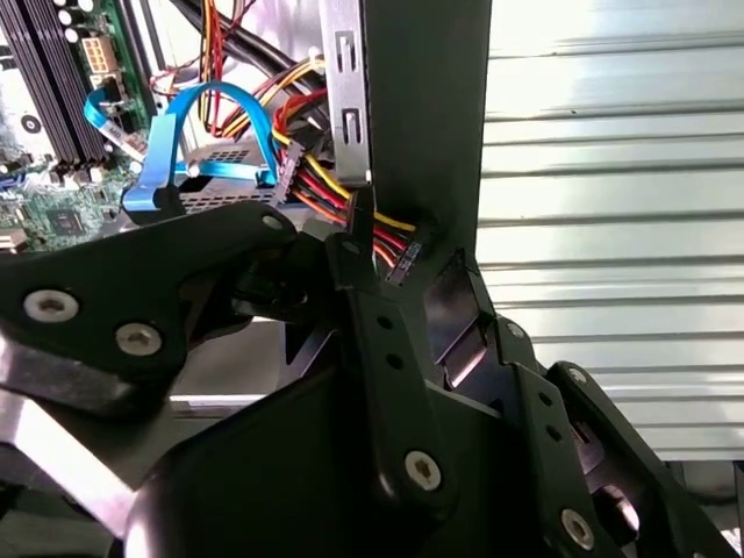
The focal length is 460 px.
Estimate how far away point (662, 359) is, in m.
0.432
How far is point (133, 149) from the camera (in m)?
0.264
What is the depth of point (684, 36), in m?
0.284
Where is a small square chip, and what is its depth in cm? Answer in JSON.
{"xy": [65, 221], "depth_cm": 34.5}
